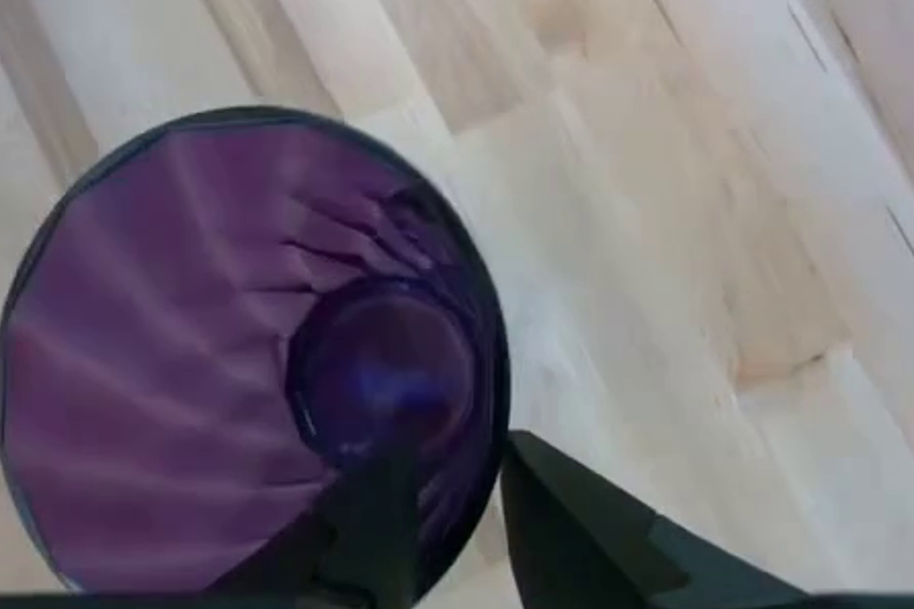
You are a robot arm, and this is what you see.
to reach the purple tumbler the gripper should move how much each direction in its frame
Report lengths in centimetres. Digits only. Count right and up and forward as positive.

-3.6, 1.7, 1.3

